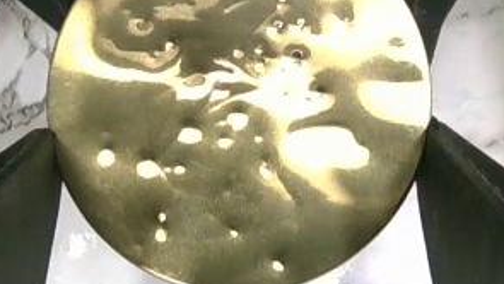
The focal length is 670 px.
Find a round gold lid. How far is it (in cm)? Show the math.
Position in the image: (241, 71)
Endpoints: (50, 100), (429, 100)
Size in the image = 429 - 50 = 379 px
Actual size: about 7.9 cm
Distance = focal length * actual size / size in the image = 670 * 7.9 / 379 = 14.0 cm
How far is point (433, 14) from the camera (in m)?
0.156
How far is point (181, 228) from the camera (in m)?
0.139
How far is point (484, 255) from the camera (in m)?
0.101
